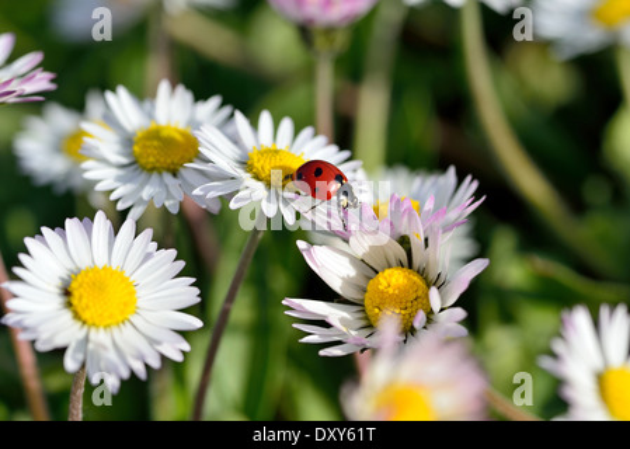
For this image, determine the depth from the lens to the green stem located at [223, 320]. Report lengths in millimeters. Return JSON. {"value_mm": 132}
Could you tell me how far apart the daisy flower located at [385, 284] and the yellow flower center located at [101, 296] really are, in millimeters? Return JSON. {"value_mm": 29}
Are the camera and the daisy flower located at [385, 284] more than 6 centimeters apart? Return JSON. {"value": true}
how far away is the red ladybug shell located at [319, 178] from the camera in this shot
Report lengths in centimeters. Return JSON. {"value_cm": 12.6}
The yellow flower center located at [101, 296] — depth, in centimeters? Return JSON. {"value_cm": 12.0}
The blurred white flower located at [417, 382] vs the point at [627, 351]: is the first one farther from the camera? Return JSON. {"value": false}
